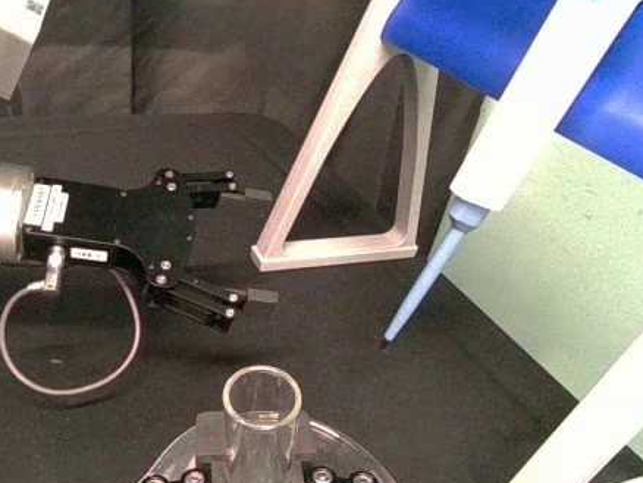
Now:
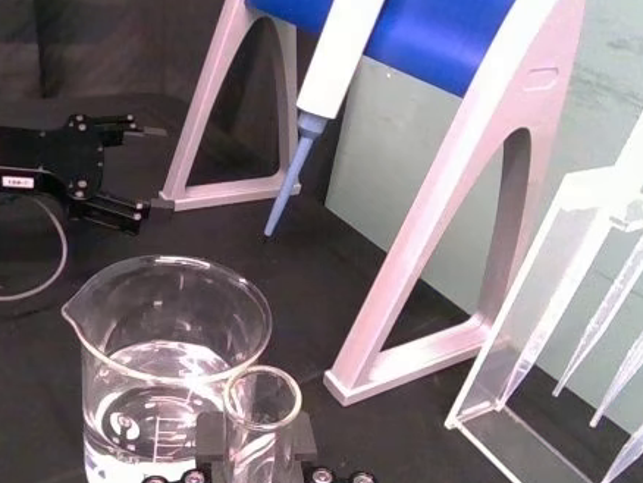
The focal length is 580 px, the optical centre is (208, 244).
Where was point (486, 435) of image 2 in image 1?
out of view
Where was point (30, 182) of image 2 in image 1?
[103, 256]
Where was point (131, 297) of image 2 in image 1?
hidden
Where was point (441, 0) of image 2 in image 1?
out of view
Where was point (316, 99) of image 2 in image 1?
[478, 187]
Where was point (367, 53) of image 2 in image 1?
[560, 131]
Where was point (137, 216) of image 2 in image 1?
[229, 312]
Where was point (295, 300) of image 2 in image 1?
[410, 410]
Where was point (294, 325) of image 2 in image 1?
[408, 448]
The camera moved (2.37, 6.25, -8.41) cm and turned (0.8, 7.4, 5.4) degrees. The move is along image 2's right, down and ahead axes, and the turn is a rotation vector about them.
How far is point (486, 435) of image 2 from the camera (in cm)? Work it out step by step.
In image 1: out of view, so can't triangulate
Depth by eye ~ 37.9 cm
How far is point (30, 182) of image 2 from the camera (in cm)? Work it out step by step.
In image 1: (103, 256)
Lens distortion: small
Corrected for the turn = (103, 256) rotated by (-0.8, -7.4, -5.4) degrees = (25, 278)
Shift in y = 278 - 182 = 96 px
Pixels from centre = 278 - 244 = 34 px
Depth = (focal length * move down - pixels from centre * move ahead) / shift = (580 * 6.25 - 34 * (-8.41)) / 96 = (3625 - (-285.94)) / 96 = 3910.94 / 96 = 40.7 cm
